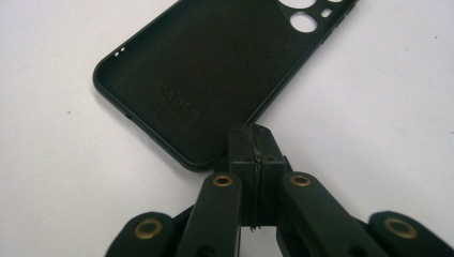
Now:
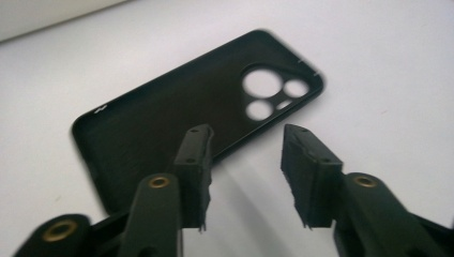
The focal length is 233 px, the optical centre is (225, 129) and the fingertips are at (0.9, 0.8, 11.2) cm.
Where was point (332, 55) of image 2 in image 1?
out of view
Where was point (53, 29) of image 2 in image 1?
out of view
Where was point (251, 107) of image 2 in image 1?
[294, 20]
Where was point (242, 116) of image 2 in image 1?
[289, 30]
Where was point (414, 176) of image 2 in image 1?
out of view
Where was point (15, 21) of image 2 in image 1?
out of view
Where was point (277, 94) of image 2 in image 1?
[316, 3]
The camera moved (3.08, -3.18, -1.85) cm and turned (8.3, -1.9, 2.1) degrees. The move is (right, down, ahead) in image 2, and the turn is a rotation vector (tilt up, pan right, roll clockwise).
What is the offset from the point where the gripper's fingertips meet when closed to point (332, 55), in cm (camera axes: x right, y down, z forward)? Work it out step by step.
Match in image 1: out of view, so can't triangulate
Depth by eye: about 20.4 cm
Right of the camera = (x - centre x) * depth / focal length = (332 - 225) * 20.4 / 233 = 9.4 cm
Down from the camera = (y - centre y) * depth / focal length = (55 - 129) * 20.4 / 233 = -6.5 cm
Offset = (right, down, depth) - fingertips = (9.4, -6.5, 20.4) - (0.9, 0.8, 11.2) = (8.5, -7.3, 9.2) cm
Between the fingers? no
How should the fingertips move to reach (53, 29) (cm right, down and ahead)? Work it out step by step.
Match in image 1: out of view, so can't triangulate
Depth by eye: about 21.1 cm
Right of the camera: about -15.8 cm
Down from the camera: about -9.1 cm
Offset = (right, down, depth) - fingertips = (-15.8, -9.1, 21.1) - (0.9, 0.8, 11.2) = (-16.7, -9.9, 9.9) cm
Between the fingers? no
